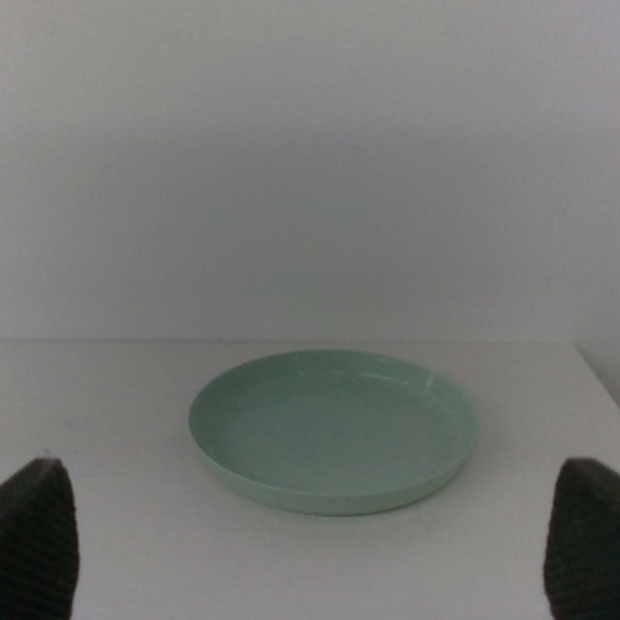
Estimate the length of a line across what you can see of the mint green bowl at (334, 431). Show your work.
Actual size ≈ 18.3 cm
Opposite edges: (192, 432), (476, 432)
Apparent size = 476 − 192 = 284 px
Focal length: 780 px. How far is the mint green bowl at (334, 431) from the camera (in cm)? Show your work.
Distance = focal length × actual size ÷ apparent size = 780 × 18.3 ÷ 284 = 50.3 cm
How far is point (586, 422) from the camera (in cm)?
52.8
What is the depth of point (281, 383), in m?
0.578
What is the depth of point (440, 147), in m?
0.596
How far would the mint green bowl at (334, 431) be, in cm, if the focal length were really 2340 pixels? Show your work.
Distance = focal length × actual size ÷ apparent size = 2340 × 18.3 ÷ 284 = 150.8 cm
